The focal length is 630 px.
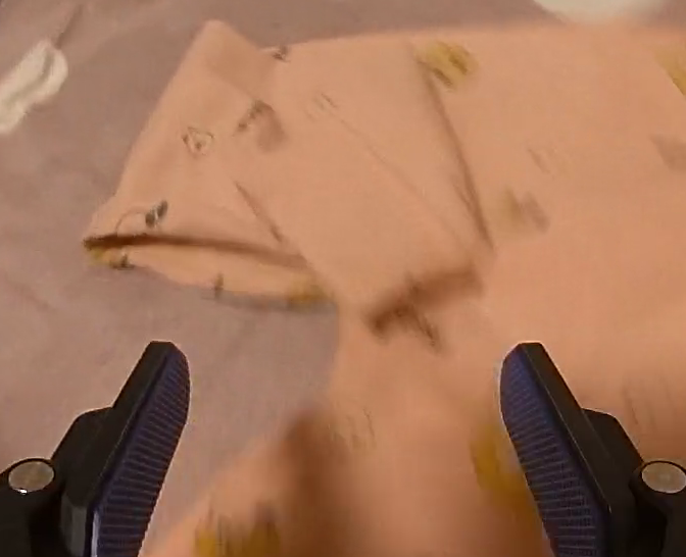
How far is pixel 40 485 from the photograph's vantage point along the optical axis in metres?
0.08

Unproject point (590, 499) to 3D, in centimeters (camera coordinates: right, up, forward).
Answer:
(3.4, -3.2, 8.0)

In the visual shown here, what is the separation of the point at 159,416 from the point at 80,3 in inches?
14.39

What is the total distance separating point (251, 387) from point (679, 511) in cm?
15.7

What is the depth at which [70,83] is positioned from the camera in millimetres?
338

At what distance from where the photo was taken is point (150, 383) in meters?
0.11

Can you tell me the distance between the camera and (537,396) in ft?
0.34

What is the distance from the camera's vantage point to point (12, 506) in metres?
0.07

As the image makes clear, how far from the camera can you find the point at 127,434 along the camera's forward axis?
94 millimetres

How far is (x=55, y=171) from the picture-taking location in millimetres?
303

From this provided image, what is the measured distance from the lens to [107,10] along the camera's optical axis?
357 mm

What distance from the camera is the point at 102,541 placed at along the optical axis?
0.08 metres

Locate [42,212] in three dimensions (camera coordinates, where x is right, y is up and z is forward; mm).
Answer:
(-151, 30, 290)

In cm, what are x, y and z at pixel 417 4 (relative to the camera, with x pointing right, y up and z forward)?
(3.7, 13.6, 29.3)
